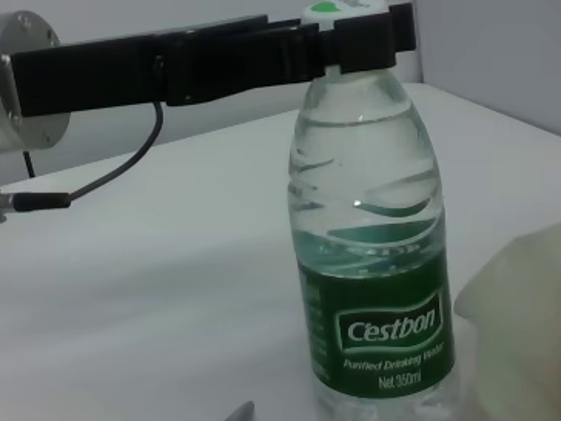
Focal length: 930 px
(1) At what distance from the camera does the point at (94, 65) appear?
Options: 16 cm | 33 cm | 4 cm | 8 cm
Solution: 33 cm
(2) At what distance from the camera does the point at (529, 128) appear?
Options: 37 cm | 70 cm
Solution: 70 cm
(3) At what distance from the camera does the point at (96, 84) appear?
Options: 50 cm | 22 cm | 33 cm
Solution: 33 cm
(4) At what distance from the camera does the point at (356, 349) appear?
Options: 36 cm | 71 cm
Solution: 36 cm
(5) At what distance from the camera does the point at (520, 384) appear?
Options: 36 cm | 68 cm
Solution: 36 cm
(6) At what distance from the camera does the point at (134, 170) appear?
Options: 73 cm | 105 cm
Solution: 73 cm
(7) Along the viewing direction, how far away is the point at (427, 417)?
Options: 20 cm | 38 cm
Solution: 38 cm
(8) Give me the direct distance from the point at (529, 128) to the point at (520, 384).
Options: 15 cm | 38 cm | 24 cm
Solution: 38 cm
